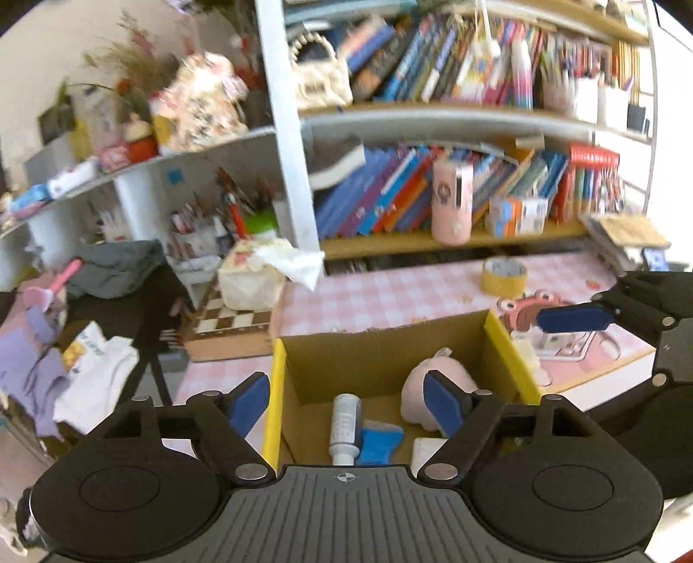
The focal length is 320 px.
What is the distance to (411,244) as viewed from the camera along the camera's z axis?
657mm

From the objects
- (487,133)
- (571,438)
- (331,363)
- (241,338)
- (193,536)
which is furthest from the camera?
(487,133)

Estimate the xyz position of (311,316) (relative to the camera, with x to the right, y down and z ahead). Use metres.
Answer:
(-0.063, 0.030, 0.550)

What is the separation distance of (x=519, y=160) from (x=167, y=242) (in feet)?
2.914

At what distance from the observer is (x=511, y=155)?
0.639 metres

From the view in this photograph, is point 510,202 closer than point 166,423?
No

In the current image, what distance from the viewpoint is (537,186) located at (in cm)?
65.4

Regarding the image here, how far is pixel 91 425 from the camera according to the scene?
0.373m

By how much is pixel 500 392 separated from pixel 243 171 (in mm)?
771

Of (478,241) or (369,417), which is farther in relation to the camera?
(478,241)

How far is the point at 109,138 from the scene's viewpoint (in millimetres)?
510

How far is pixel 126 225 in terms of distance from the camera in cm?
63.4

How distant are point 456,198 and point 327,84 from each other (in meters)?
0.320

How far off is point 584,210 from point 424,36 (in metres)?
0.643

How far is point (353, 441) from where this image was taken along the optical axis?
314 mm

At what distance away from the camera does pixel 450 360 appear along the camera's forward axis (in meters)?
0.334

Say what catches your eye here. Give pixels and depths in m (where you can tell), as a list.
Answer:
- glossy blue packet [380, 441]: 0.326 m
- table [381, 295]: 0.583 m
- smooth white plastic bottle [345, 418]: 0.337 m
- soft pink plush [415, 396]

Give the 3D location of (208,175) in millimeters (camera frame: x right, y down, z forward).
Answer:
(-382, -338, 779)
